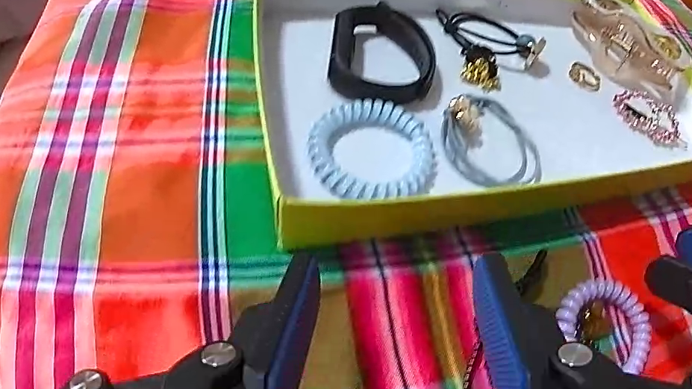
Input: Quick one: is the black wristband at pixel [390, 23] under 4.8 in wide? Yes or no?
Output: Yes
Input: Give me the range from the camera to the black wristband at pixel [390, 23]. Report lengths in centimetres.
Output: Roughly 24.6 cm.
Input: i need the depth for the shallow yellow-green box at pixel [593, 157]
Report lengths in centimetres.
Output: About 23.3 cm.
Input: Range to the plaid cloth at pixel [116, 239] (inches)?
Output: Maybe 5.9 in.
